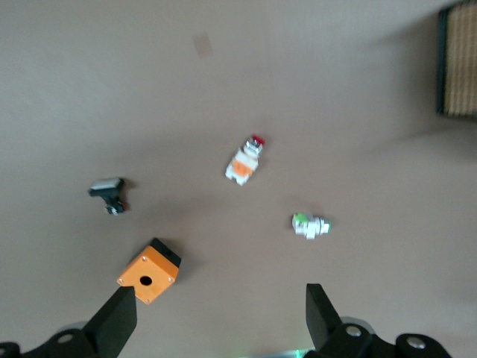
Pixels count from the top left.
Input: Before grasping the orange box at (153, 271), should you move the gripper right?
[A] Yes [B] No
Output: B
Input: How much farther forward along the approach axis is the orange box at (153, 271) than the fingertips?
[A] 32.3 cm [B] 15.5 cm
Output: A
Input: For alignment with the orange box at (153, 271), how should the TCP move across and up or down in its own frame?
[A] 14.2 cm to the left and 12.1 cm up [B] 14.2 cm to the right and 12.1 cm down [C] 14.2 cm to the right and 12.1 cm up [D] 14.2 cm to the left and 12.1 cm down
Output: D
